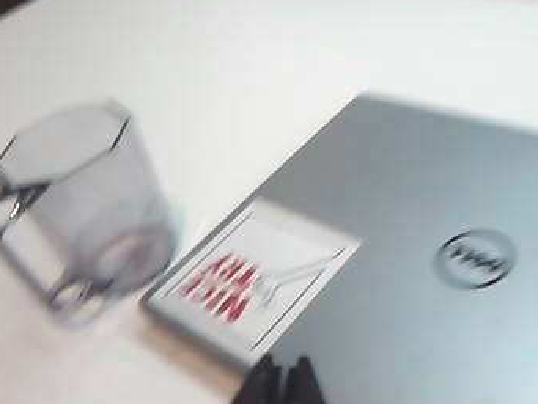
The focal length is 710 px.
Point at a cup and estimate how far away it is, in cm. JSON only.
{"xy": [73, 173], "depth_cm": 39.3}
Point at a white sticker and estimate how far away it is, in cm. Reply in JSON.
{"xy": [266, 266], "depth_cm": 41.7}
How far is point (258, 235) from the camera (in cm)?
44.1
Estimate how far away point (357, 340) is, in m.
0.362
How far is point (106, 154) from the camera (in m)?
0.402
